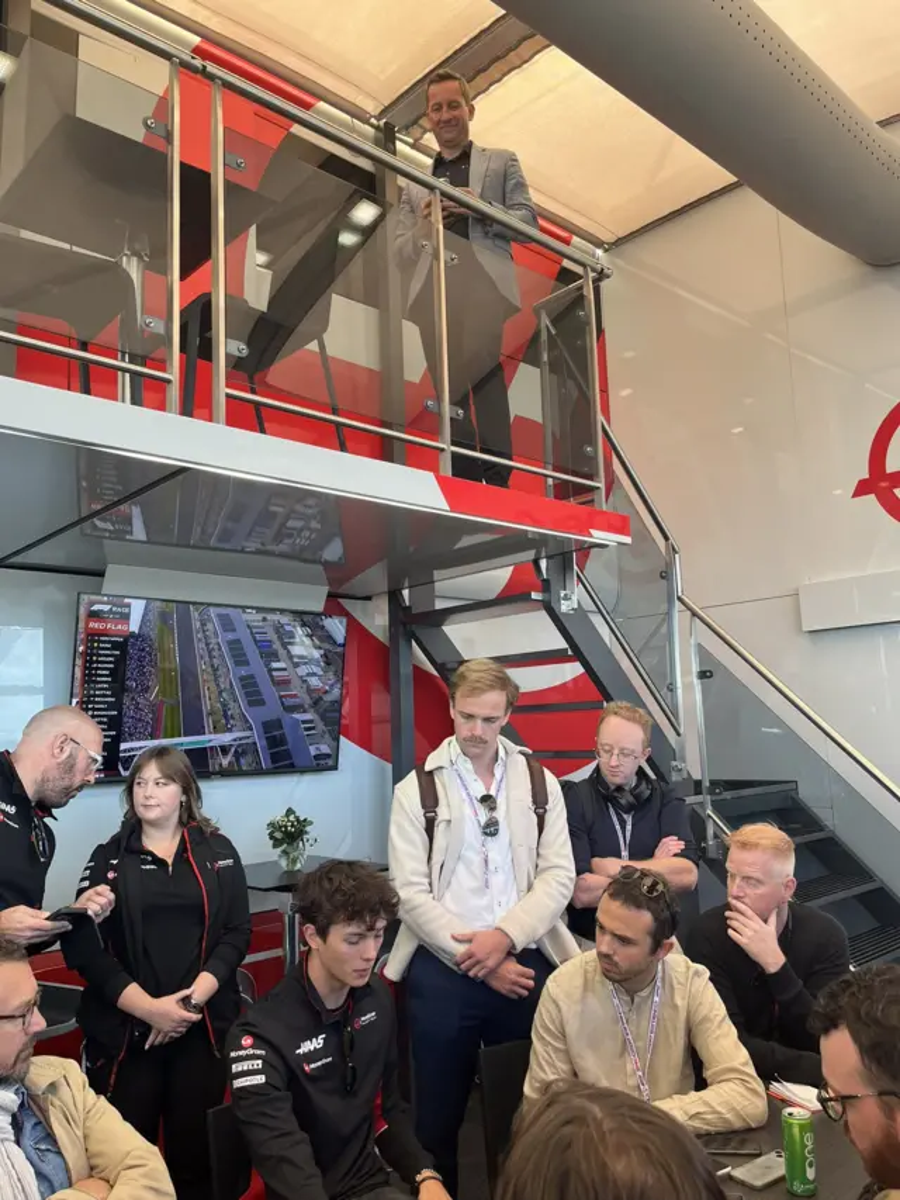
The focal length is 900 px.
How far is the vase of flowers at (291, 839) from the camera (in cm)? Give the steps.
Edge pixels: (290, 807), (290, 871)
Real size ≈ 29.7 cm
Size in pixels = 871 - 807 = 64 px
Distance = focal length × real size / size in pixels = 900 × 29.7 / 64 = 417.7 cm
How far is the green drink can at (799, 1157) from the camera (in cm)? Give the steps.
Edge pixels: (796, 1107), (801, 1197)
Real size ≈ 16.8 cm
Size in pixels = √((801 - 796)² + (1197 - 1107)²) = 90 px
Distance = focal length × real size / size in pixels = 900 × 16.8 / 90 = 168.0 cm
